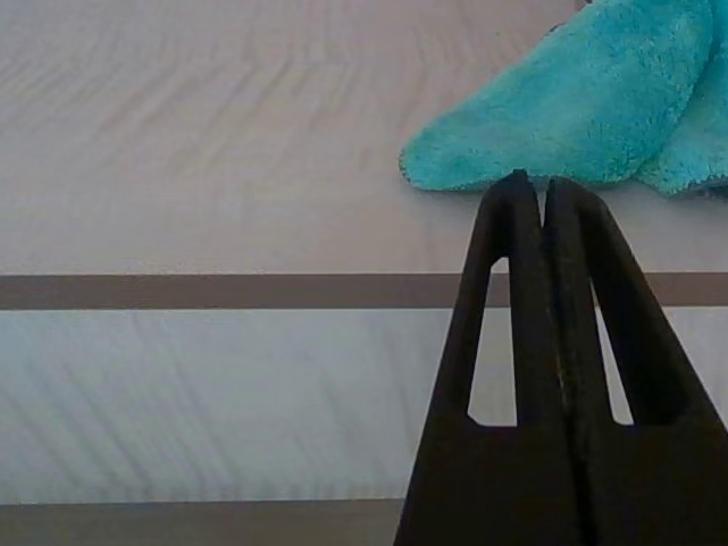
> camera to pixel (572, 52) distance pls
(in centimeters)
33.9 centimeters
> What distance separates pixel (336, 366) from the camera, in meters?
0.352 meters
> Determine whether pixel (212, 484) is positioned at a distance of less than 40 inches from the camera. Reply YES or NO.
YES
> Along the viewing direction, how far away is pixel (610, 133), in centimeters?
31.5 centimeters
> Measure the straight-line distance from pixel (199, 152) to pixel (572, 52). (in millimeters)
203 millimeters
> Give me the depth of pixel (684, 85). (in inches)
12.8 inches
